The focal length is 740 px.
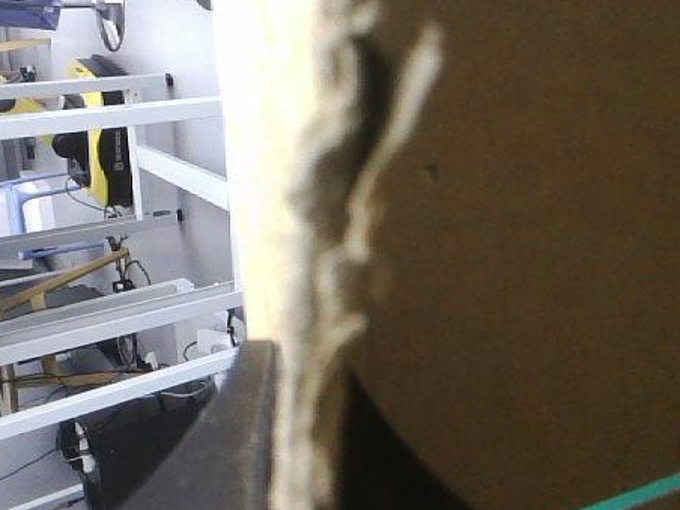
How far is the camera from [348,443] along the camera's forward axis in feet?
0.283

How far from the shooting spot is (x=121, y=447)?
2811 millimetres

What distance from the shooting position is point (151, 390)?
2.760 metres

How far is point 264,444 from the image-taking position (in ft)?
0.289

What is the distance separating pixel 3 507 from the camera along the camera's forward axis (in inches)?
107.25

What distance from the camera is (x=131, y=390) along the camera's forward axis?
2714mm

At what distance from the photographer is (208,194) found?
3.255m

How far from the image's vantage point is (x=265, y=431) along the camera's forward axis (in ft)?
0.297

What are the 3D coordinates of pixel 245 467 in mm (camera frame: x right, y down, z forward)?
(-10, 22, 81)

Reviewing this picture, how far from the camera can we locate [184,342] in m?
3.438
